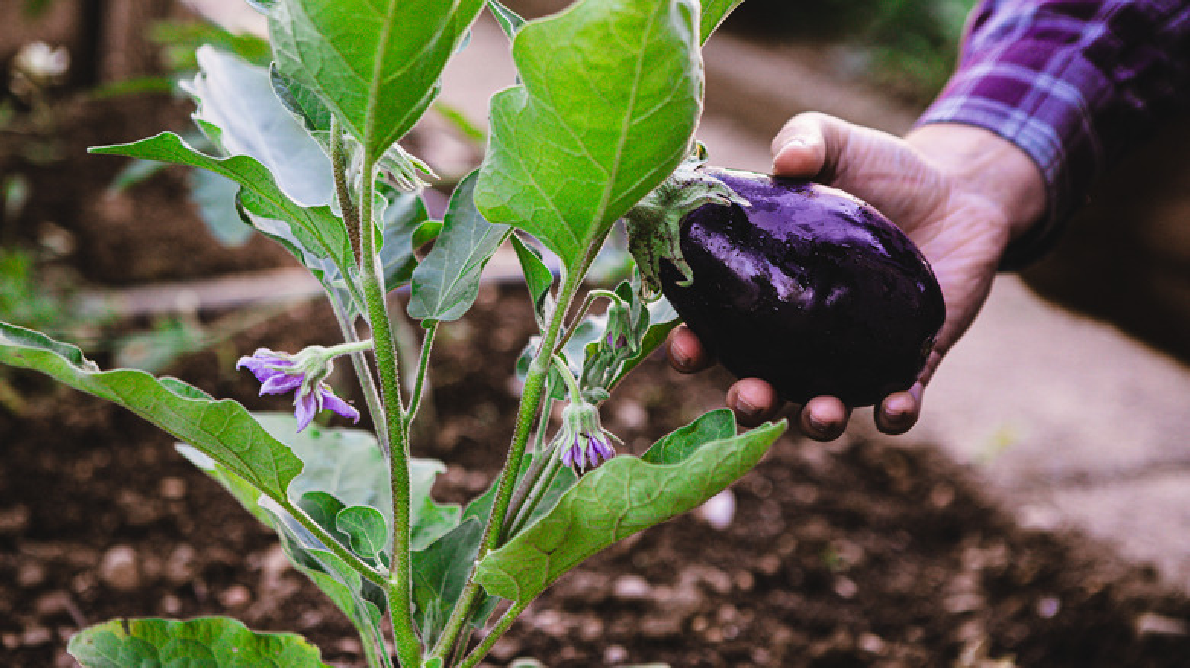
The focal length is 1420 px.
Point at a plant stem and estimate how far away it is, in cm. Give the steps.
Location: (516, 449)
Edges: (443, 659), (592, 244)
Apparent size = sqrt((592 - 443)^2 + (659 - 244)^2) = 441 px
True size ≈ 18.2 cm
Distance = focal length * true size / apparent size = 1420 * 18.2 / 441 = 58.6 cm
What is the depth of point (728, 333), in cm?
63.0
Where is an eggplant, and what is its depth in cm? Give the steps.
Location: (804, 289)
Edges: (679, 228), (929, 350)
Apparent size = sqrt((929 - 679)^2 + (350 - 228)^2) = 278 px
True size ≈ 12.2 cm
Distance = focal length * true size / apparent size = 1420 * 12.2 / 278 = 62.3 cm
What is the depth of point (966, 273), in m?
0.890
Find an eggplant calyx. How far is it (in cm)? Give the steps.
Location: (667, 220)
Edges: (641, 295), (705, 159)
Apparent size = sqrt((705 - 641)^2 + (295 - 159)^2) = 150 px
True size ≈ 6.3 cm
Distance = focal length * true size / apparent size = 1420 * 6.3 / 150 = 59.6 cm
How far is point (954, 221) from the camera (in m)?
0.915
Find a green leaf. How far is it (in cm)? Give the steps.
Location: (617, 510)
Edges: (479, 583), (784, 424)
Apparent size = sqrt((784 - 479)^2 + (583 - 424)^2) = 344 px
True size ≈ 13.1 cm
Distance = focal length * true size / apparent size = 1420 * 13.1 / 344 = 54.1 cm
